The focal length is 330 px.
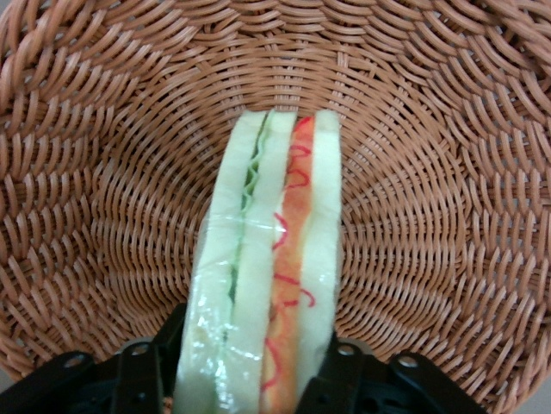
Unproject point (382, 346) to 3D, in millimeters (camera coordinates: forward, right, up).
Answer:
(215, 68, -87)

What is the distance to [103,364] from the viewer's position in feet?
0.373

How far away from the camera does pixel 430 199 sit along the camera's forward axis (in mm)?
187

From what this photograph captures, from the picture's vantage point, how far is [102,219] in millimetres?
189

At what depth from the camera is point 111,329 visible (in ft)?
0.656

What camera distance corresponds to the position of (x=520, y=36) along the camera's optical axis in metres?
0.127

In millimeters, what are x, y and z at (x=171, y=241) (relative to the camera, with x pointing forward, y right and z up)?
(192, -61, -17)

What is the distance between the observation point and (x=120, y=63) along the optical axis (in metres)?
0.154

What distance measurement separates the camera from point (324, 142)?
0.138m

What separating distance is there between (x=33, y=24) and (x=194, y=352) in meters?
0.132

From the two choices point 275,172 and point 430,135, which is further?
point 430,135

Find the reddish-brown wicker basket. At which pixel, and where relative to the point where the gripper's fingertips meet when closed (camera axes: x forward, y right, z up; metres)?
[95, 191], offset (0.022, -0.090, 0.064)

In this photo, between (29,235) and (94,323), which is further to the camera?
(94,323)

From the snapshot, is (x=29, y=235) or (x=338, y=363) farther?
(x=29, y=235)

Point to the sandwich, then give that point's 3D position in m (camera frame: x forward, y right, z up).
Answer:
(268, 250), at (0.115, -0.003, -0.013)

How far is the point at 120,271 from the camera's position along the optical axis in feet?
0.649

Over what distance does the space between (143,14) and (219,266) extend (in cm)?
11.2

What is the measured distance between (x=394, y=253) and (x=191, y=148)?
0.131m
